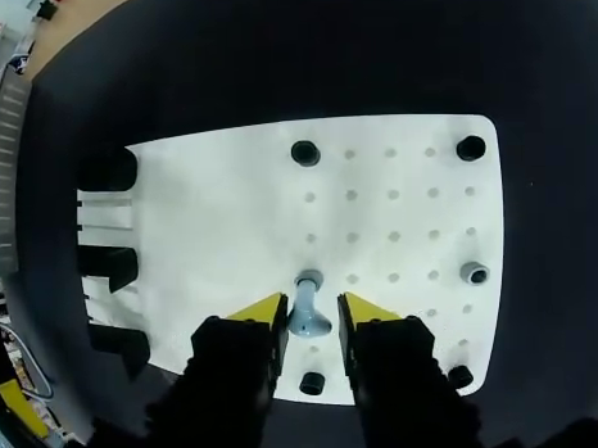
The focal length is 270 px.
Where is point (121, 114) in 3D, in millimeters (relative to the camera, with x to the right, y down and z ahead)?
(-143, -81, 168)

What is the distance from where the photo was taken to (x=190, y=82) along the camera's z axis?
151 mm

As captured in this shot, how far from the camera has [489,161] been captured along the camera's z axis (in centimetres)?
10.8

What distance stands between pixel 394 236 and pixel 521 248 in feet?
0.247

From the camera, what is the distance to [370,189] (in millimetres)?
123

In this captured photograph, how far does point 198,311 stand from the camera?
0.148 meters

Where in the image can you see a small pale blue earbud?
(309, 312)

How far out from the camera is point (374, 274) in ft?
0.408

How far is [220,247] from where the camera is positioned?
14.2 centimetres

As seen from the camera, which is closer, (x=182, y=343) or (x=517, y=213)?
(x=517, y=213)

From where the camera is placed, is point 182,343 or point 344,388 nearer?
point 344,388

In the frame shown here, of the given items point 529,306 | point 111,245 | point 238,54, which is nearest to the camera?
point 529,306

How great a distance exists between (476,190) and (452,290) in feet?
0.167

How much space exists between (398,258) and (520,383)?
0.434 ft

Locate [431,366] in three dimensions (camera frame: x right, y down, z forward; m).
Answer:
(0.037, 0.043, 0.064)

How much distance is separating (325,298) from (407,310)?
0.135 ft

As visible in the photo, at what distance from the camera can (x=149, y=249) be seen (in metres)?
0.154

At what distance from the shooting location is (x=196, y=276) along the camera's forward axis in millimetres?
146
